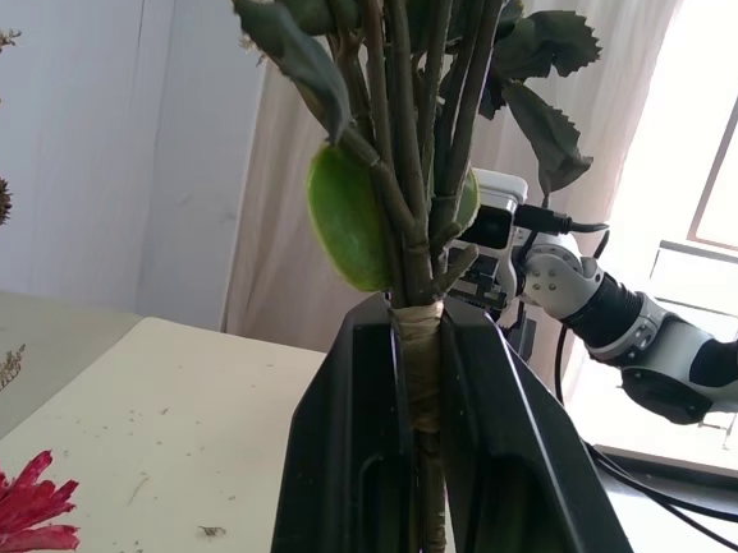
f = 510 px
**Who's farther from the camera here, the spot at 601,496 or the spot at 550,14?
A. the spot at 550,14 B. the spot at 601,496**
A

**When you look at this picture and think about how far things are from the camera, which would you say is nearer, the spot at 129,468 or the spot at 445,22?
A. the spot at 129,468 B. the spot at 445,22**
B

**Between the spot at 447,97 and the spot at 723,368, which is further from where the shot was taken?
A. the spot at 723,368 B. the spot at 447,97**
A

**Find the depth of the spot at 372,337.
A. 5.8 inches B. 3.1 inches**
B

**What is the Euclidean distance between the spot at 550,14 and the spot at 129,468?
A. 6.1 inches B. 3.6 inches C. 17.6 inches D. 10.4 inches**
C

